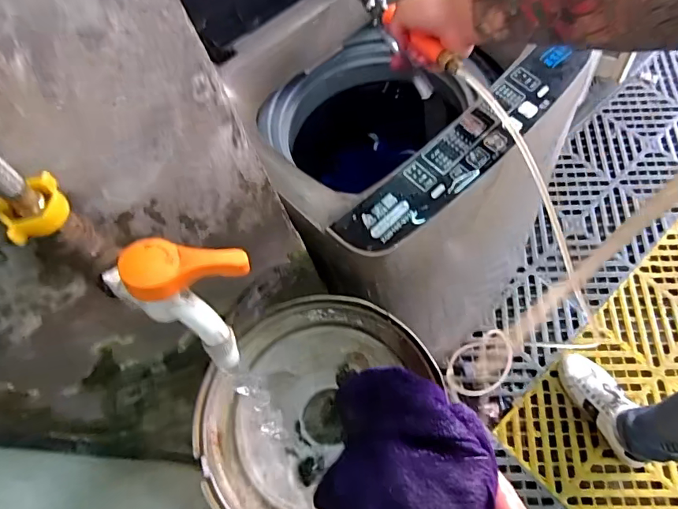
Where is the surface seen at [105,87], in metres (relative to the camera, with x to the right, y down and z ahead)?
(-0.118, -0.086, 0.254)

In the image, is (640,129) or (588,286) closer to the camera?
(588,286)

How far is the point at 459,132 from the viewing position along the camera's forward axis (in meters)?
0.55

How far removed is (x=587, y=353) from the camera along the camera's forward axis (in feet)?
3.69

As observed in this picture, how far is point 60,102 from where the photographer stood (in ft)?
0.81

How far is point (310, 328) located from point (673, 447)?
77.9cm

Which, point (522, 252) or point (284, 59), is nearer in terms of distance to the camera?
point (284, 59)

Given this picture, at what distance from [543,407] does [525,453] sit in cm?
11.9

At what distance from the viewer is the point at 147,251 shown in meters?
0.26

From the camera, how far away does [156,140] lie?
0.969 feet

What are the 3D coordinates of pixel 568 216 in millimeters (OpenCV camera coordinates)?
(681, -112, 1301)

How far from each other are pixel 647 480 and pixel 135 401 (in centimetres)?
111.7

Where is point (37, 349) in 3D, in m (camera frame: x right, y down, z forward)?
(-0.207, 0.066, 0.355)

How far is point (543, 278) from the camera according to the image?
1.24 meters

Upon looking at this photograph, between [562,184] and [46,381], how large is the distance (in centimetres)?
137.3

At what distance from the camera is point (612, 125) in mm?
1434

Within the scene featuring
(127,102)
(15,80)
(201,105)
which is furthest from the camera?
(201,105)

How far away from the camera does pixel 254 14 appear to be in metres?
0.67

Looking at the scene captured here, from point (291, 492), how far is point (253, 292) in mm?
204

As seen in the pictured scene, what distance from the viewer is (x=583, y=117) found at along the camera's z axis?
4.795ft

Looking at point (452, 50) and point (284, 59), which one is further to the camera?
point (284, 59)

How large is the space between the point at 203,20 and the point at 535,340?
40.05 inches

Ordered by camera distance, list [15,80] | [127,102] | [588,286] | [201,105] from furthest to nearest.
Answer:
[588,286]
[201,105]
[127,102]
[15,80]
